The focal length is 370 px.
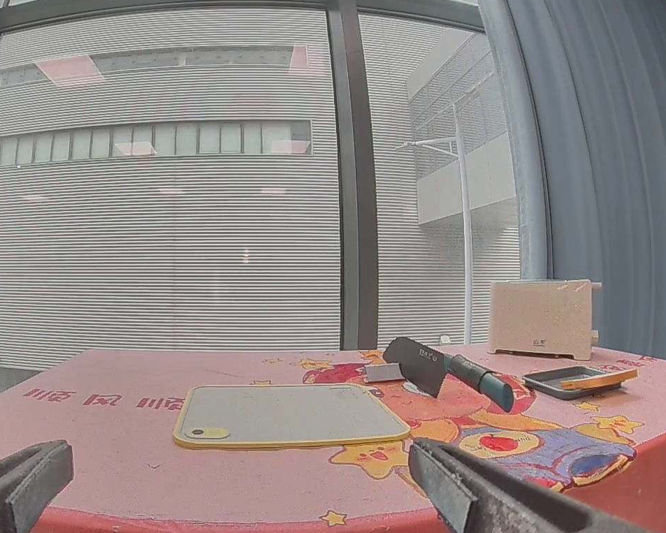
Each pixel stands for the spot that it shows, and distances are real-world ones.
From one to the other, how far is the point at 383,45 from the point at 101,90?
1075 mm

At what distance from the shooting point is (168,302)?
1.097 m

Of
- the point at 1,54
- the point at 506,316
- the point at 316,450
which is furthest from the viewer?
the point at 1,54

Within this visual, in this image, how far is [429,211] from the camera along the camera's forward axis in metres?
1.310

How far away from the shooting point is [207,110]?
1.143m

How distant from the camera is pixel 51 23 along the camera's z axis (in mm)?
993

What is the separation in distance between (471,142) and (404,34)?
0.500 meters

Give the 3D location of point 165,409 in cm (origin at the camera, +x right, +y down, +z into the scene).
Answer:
(-19.8, 18.0, 40.1)

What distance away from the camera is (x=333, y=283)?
1231mm

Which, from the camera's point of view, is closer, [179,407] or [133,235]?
[179,407]

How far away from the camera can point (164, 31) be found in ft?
3.644

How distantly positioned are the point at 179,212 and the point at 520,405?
1.052 metres

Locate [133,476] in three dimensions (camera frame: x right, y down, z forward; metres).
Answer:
(-0.154, 0.177, 0.244)

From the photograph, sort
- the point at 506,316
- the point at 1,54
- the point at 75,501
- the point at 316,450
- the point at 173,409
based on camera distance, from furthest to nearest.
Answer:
the point at 1,54 → the point at 506,316 → the point at 173,409 → the point at 316,450 → the point at 75,501

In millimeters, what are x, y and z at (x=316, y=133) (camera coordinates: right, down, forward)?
(-44, -458, 1231)

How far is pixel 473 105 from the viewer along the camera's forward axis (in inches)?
54.75

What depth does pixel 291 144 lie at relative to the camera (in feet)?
3.969

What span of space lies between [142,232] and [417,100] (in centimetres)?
110.5

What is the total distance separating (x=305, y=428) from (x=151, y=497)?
0.617 ft

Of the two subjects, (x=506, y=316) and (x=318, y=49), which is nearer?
(x=506, y=316)

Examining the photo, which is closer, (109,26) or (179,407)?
(179,407)

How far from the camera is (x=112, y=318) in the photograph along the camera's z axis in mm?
1048

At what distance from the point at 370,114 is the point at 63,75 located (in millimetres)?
1124
